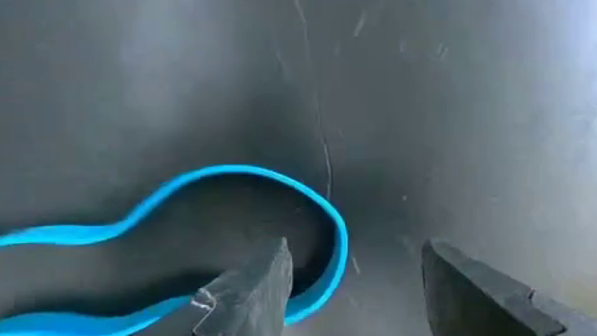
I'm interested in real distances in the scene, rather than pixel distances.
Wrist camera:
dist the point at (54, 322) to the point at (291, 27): 12cm
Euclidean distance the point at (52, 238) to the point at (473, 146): 14cm
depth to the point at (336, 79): 14cm
